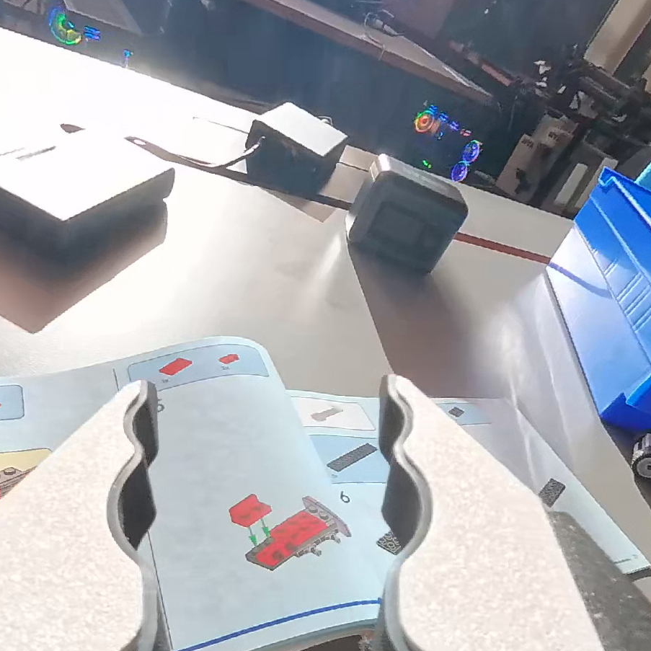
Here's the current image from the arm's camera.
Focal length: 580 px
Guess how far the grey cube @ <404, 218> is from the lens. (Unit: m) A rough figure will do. approximately 0.47 meters
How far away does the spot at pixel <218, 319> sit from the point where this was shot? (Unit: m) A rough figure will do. approximately 0.31 meters
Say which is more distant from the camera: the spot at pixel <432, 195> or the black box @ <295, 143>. the black box @ <295, 143>
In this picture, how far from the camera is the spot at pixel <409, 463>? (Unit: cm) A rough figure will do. approximately 10 centimeters
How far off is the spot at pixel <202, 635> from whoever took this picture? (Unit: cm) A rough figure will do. approximately 15 centimeters
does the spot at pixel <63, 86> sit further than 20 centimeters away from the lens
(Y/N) Y
